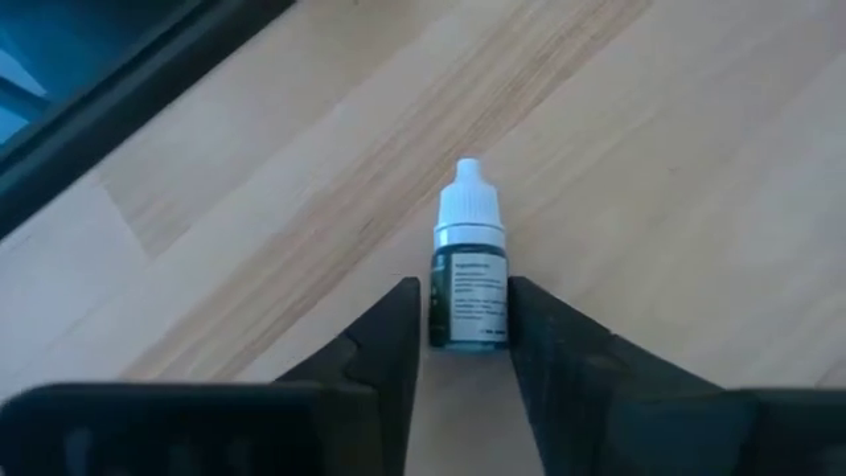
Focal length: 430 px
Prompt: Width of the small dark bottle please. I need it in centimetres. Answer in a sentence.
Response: From the image, the width of the small dark bottle is estimated at 1.6 centimeters.

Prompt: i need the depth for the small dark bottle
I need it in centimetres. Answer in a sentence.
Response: The distance between the lens and the small dark bottle is 9.3 centimeters.

